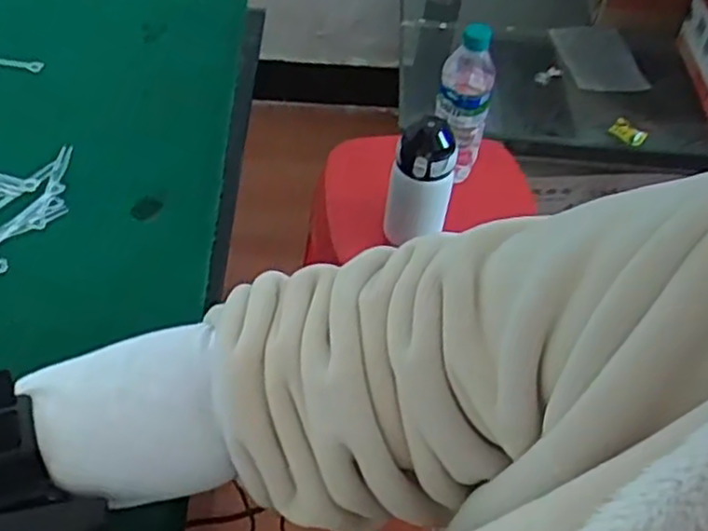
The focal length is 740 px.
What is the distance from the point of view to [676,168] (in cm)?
129.2

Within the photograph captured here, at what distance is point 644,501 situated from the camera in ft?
0.55

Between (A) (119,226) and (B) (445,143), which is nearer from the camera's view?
(A) (119,226)

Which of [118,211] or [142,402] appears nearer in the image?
[142,402]

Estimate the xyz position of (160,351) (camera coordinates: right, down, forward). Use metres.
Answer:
(-0.102, 0.045, 0.391)

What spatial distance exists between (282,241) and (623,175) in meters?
0.66

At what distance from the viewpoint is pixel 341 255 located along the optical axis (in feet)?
3.40

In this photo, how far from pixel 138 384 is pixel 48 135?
0.31 metres

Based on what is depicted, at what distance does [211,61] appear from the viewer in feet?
2.01

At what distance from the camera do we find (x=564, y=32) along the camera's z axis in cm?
122.1

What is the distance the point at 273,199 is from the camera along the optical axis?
1.47 meters

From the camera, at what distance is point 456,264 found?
0.32 metres

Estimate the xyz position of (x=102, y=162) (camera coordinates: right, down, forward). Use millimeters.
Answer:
(-189, -77, 559)

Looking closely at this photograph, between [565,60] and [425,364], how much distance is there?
101.1 centimetres

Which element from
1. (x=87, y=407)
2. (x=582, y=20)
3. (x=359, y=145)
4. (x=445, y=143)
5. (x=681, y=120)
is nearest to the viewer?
(x=87, y=407)

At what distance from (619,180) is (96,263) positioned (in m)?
1.13

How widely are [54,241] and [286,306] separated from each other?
0.22 metres

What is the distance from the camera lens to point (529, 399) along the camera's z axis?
287mm

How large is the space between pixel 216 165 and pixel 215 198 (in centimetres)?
3.8

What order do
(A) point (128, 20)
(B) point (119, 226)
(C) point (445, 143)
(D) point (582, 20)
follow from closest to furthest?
(B) point (119, 226) < (A) point (128, 20) < (C) point (445, 143) < (D) point (582, 20)

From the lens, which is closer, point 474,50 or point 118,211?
point 118,211

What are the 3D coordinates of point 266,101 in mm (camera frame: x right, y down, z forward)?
(-198, -374, 1691)

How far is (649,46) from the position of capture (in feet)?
4.10
